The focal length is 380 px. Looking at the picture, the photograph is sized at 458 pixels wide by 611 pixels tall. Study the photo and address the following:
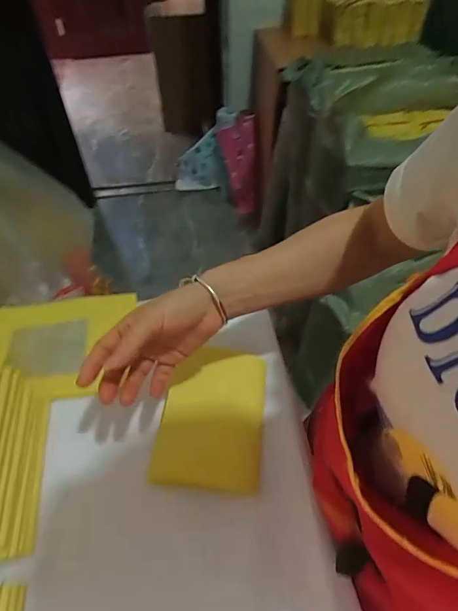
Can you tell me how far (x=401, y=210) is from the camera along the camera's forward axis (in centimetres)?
27.2

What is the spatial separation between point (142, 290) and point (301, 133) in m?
0.962

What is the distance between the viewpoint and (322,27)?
1.771m

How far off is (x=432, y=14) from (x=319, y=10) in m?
0.492

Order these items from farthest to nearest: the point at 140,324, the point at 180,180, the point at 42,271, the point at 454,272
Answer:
the point at 180,180, the point at 42,271, the point at 140,324, the point at 454,272

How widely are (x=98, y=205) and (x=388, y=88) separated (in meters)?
1.676

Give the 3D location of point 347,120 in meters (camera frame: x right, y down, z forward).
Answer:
(0.304, -0.473, 0.967)

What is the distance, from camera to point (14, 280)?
65.1 centimetres

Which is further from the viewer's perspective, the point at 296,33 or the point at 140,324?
the point at 296,33

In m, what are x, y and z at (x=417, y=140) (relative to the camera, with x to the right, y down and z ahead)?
(0.524, -0.459, 1.050)

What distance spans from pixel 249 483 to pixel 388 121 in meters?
1.053

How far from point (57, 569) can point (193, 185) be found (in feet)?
7.670

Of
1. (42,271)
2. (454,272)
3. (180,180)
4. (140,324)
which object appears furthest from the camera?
(180,180)

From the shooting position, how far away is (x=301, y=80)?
119.2 centimetres

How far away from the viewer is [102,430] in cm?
43.8

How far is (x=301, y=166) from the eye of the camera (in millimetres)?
1673

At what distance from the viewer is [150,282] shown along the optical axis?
1.781 m

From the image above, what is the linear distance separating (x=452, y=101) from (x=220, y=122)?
1216 mm

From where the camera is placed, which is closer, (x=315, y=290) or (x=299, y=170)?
(x=315, y=290)

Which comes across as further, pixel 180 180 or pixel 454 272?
pixel 180 180

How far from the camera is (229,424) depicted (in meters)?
0.408

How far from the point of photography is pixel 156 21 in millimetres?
1594

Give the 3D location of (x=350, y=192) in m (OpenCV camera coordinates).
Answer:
(0.314, -0.294, 0.978)
